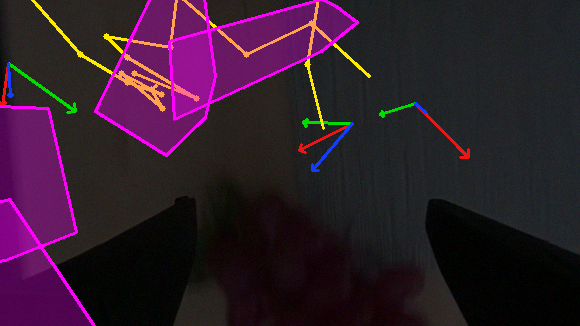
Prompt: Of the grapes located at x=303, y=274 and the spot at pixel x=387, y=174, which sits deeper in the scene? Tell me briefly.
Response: the spot at pixel x=387, y=174

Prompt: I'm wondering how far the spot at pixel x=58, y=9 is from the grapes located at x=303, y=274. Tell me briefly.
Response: approx 7.3 inches

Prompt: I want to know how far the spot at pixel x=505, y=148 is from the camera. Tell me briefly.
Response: Maybe 8.4 inches.

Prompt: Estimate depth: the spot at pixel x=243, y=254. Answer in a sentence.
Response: The spot at pixel x=243, y=254 sits about 6.9 inches away.

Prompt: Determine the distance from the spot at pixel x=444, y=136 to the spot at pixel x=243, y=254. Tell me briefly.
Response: approx 5.3 inches

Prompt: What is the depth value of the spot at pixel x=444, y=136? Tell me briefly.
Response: Close to 8.2 inches.

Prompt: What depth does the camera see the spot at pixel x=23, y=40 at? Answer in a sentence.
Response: I'd estimate 7.1 inches.

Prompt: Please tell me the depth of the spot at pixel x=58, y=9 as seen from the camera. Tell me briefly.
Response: Somewhere near 7.2 inches.

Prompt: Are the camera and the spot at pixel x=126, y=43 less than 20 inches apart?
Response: Yes

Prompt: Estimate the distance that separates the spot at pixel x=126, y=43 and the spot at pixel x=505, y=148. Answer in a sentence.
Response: I get 8.9 inches.

